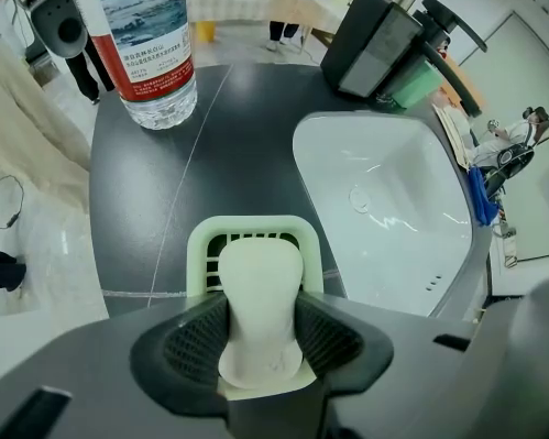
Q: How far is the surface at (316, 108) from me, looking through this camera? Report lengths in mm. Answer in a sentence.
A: The depth of the surface at (316, 108) is 175 millimetres.
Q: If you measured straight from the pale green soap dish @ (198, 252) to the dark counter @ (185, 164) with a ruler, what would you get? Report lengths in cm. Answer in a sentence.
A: In the real scene, the pale green soap dish @ (198, 252) and the dark counter @ (185, 164) are separated by 7.3 centimetres, point to point.
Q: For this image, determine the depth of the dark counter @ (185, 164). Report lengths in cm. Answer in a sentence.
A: Measured from the camera, the dark counter @ (185, 164) is 12.3 centimetres away.
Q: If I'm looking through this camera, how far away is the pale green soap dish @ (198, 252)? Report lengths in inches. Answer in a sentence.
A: The pale green soap dish @ (198, 252) has a depth from the camera of 4.4 inches.
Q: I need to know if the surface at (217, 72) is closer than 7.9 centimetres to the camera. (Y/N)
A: N
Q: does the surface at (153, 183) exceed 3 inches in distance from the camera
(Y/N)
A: Y
